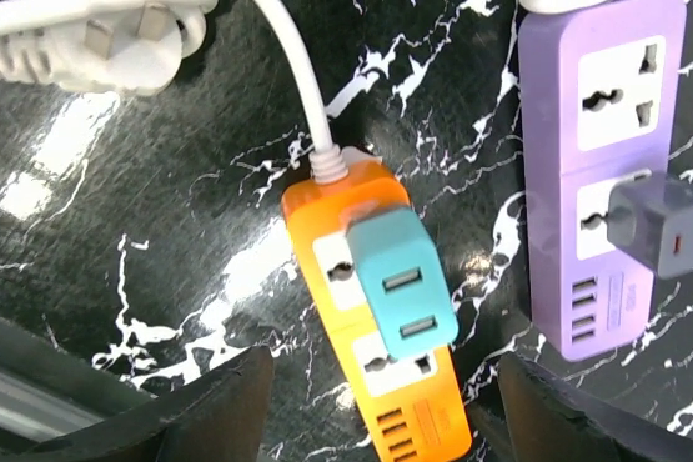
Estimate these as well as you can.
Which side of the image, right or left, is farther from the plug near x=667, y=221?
left

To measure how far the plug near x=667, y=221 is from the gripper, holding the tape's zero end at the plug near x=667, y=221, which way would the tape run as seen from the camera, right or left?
left

